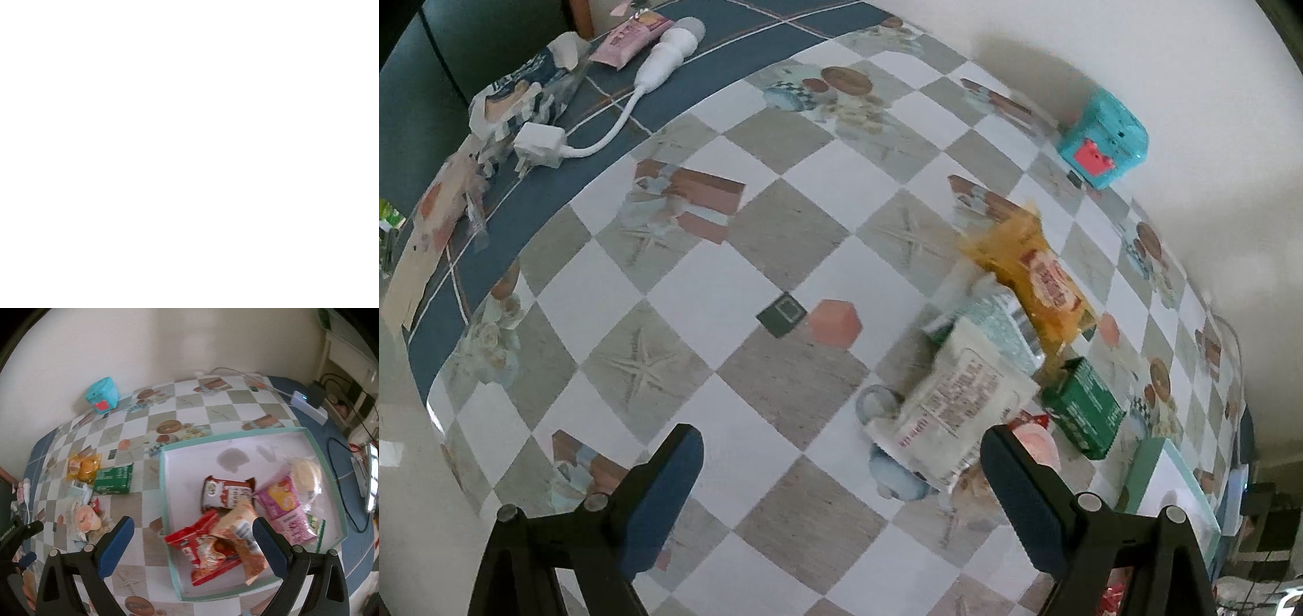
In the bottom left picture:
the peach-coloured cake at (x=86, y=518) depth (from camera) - 18.3 cm
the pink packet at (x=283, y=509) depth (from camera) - 13.9 cm
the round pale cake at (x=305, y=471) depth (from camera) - 17.3 cm
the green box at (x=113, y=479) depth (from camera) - 22.2 cm
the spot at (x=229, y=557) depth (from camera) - 15.9 cm
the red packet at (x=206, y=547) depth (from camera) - 14.4 cm
